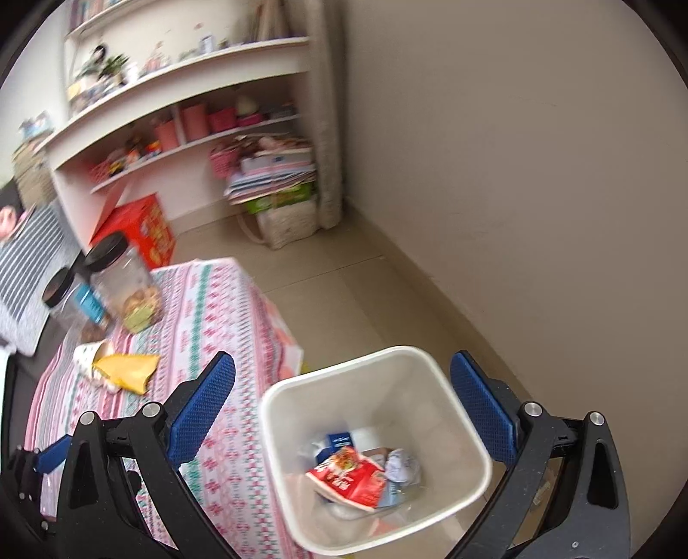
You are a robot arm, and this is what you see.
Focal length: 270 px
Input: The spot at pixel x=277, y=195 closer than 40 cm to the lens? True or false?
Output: false
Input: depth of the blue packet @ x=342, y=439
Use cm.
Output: 44.4 cm
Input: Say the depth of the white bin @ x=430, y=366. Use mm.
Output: 310 mm
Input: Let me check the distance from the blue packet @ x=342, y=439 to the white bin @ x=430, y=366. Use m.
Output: 0.263 m
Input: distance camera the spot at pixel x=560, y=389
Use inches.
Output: 13.3 in
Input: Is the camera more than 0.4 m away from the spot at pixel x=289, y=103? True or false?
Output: true
